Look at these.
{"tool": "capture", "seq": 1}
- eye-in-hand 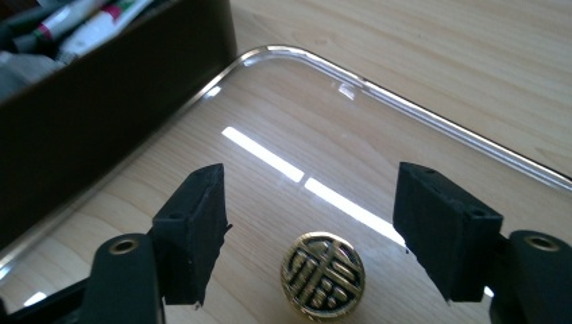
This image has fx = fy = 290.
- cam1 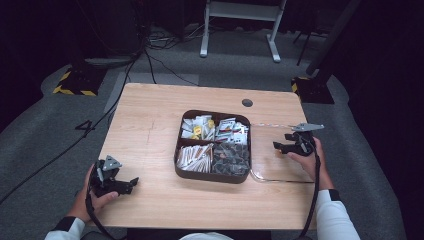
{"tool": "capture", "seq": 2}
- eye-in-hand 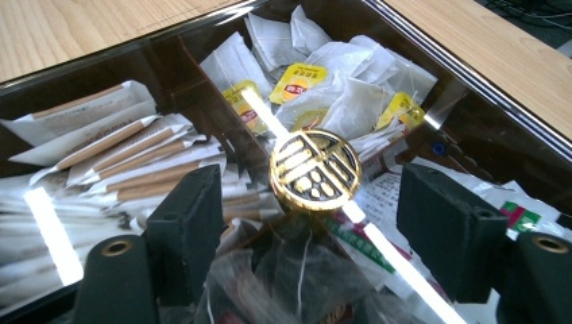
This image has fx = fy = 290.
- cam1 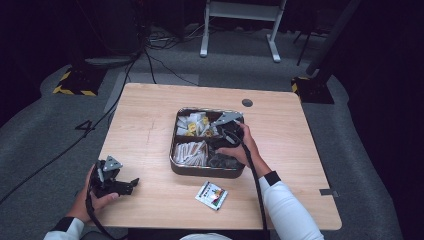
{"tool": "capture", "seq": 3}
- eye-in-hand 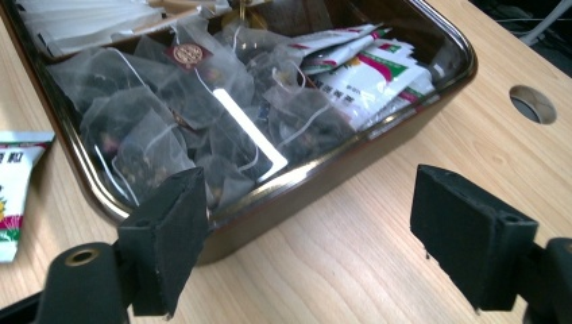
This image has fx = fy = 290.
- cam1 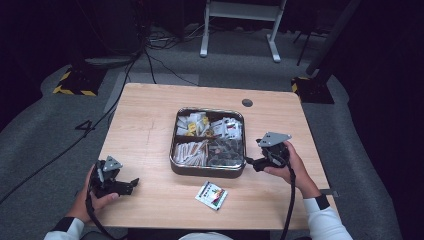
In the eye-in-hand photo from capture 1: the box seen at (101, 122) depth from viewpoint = 0.15 meters
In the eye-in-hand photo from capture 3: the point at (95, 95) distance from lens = 0.14 meters
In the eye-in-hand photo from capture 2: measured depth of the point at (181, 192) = 0.08 meters
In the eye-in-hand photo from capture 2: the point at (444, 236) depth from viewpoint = 0.07 meters
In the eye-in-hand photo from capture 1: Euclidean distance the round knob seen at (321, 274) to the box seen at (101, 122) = 0.13 meters
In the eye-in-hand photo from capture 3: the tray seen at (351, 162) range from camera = 0.17 meters
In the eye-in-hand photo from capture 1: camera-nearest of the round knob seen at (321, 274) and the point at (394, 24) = the round knob seen at (321, 274)
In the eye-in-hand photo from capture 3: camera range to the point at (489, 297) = 0.07 meters
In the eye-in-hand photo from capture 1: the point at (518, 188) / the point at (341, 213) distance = 0.10 meters
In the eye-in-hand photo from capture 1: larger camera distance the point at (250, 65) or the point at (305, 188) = the point at (250, 65)
